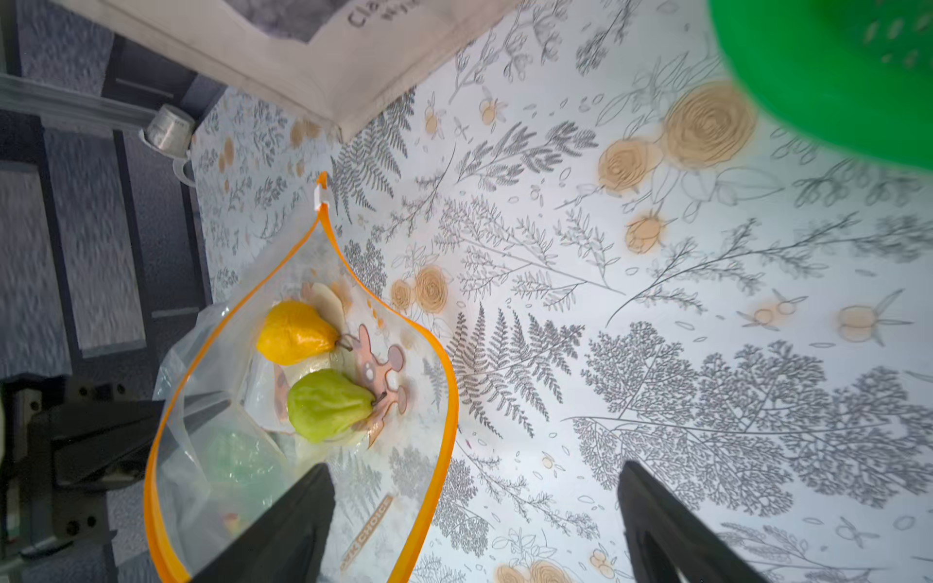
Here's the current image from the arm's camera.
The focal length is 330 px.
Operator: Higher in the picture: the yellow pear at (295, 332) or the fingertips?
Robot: The yellow pear at (295, 332)
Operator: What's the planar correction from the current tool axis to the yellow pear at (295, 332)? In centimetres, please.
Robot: 19.4 centimetres left, 10.6 centimetres down
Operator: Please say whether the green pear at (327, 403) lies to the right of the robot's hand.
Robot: No
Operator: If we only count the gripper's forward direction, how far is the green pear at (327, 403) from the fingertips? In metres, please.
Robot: 0.183 metres
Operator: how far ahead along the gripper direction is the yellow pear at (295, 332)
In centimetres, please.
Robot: 23.6 centimetres
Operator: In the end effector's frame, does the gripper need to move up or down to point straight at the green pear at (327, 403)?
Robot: Down
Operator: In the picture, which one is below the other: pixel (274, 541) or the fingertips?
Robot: Pixel (274, 541)
